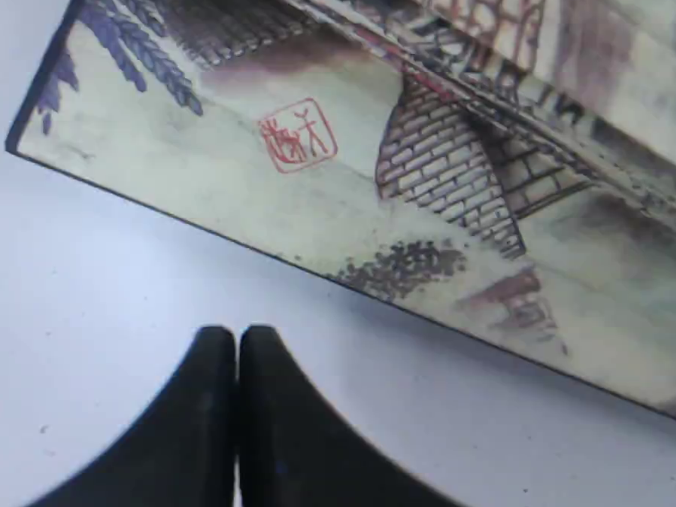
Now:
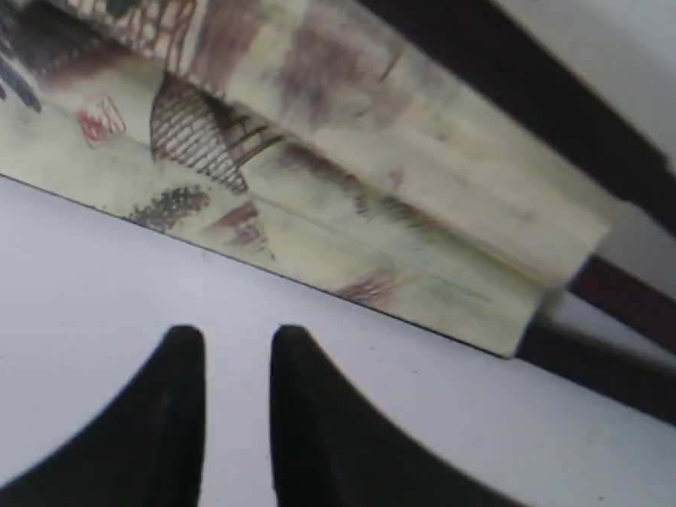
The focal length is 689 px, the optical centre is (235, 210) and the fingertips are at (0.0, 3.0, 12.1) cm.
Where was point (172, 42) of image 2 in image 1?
[521, 37]
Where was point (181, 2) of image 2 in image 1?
out of view
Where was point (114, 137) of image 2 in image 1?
[318, 161]
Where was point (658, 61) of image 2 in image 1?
out of view
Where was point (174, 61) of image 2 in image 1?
[526, 64]
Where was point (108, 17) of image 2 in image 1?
out of view
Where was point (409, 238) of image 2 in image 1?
out of view
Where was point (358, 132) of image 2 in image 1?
out of view
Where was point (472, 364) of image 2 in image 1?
out of view
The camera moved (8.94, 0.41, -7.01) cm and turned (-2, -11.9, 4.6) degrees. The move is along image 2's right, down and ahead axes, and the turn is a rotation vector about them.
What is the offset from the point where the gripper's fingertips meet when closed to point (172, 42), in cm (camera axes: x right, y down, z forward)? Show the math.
Same point in image 1: (521, 37)
Lens distortion: small
Without the rotation = (521, 37) rotated by (2, 11.9, -4.6) degrees = (693, -43)
Shift in x = 693 - 172 = 521 px
Pixels from centre = 693 - 235 = 458 px
Depth = (focal length × move right - pixels from centre × move ahead) / shift = (689 × 8.94 - 458 × (-7.01)) / 521 = (6159.66 - (-3210.58)) / 521 = 9370.24 / 521 = 18.0 cm
Right of the camera = (x - centre x) × depth / focal length = (172 - 235) × 18.0 / 689 = -1.6 cm
Down from the camera = (y - centre y) × depth / focal length = (42 - 210) × 18.0 / 689 = -4.4 cm
From the fingertips = (right, down, depth) - fingertips = (-1.6, -4.4, 18.0) - (0.0, 3.0, 12.1) = (-1.6, -7.4, 5.9) cm
Would the fingertips close on that exact spot? no
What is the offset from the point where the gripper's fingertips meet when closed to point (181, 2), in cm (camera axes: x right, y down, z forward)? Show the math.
Same point in image 1: out of view, so can't triangulate
Depth by eye ≈ 18.2 cm
Right of the camera = (x - centre x) × depth / focal length = (181 - 235) × 18.2 / 689 = -1.4 cm
Down from the camera = (y - centre y) × depth / focal length = (2 - 210) × 18.2 / 689 = -5.5 cm
From the fingertips = (right, down, depth) - fingertips = (-1.4, -5.5, 18.2) - (0.0, 3.0, 12.1) = (-1.4, -8.5, 6.1) cm
Would the fingertips close on that exact spot? no
